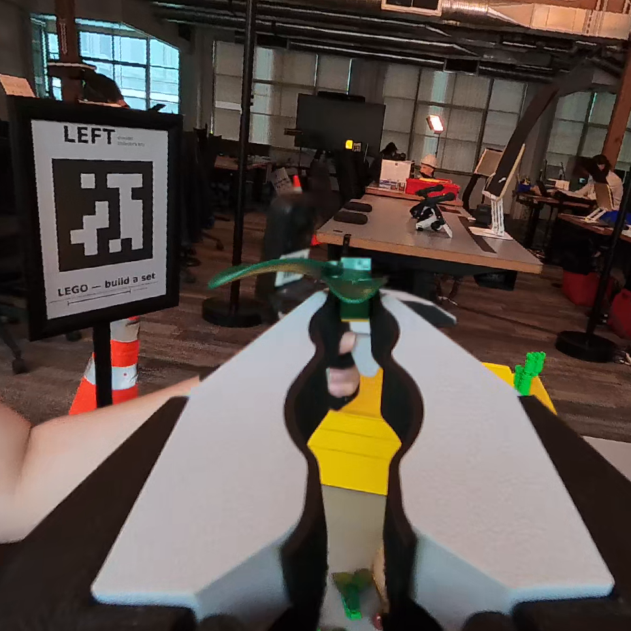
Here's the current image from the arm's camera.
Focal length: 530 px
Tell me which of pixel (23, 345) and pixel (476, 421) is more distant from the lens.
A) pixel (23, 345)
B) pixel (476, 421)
A) pixel (23, 345)
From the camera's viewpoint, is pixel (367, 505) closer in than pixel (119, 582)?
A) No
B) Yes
A) No
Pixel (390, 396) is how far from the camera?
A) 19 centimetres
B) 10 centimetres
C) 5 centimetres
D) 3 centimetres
B) 10 centimetres
